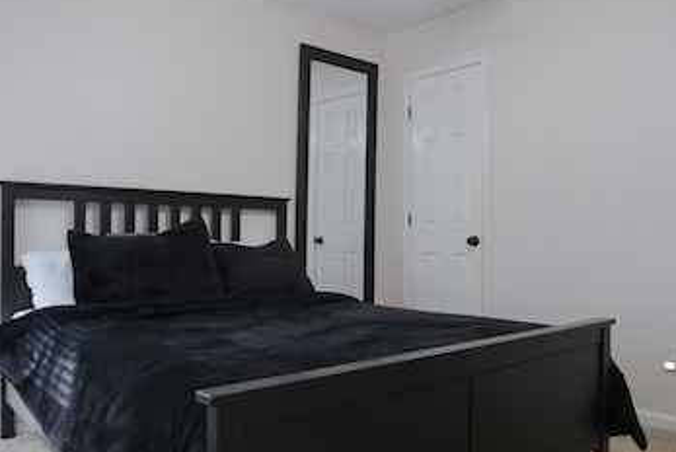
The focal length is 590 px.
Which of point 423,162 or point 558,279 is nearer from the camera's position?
point 558,279

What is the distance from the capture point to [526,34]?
143 inches

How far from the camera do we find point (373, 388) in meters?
1.38

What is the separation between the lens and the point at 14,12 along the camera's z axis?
290 centimetres

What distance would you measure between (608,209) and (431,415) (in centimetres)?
218

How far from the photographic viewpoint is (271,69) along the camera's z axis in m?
3.87

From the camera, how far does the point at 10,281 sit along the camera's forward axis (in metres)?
2.75

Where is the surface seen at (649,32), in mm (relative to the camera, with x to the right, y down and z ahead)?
(1618, -1001, 3104)

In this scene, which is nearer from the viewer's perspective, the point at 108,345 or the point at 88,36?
the point at 108,345

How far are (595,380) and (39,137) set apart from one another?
2734 millimetres

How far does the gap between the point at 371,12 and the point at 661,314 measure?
103 inches

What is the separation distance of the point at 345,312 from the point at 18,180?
171cm

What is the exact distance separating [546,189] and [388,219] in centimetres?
127

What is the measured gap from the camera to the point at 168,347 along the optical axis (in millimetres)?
1716

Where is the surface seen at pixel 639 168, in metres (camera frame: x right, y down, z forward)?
(1.58, -0.30, 3.11)

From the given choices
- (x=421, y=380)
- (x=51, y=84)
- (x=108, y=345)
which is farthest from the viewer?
(x=51, y=84)

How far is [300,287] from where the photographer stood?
3.15 meters

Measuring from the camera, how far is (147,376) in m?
1.45

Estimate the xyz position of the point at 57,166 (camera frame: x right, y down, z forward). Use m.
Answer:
(-1.41, -0.29, 2.99)

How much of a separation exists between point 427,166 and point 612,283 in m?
1.49

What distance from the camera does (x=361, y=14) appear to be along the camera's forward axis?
412 cm

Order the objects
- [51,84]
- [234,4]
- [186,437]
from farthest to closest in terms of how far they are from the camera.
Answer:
[234,4]
[51,84]
[186,437]

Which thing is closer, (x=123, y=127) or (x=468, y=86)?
(x=123, y=127)
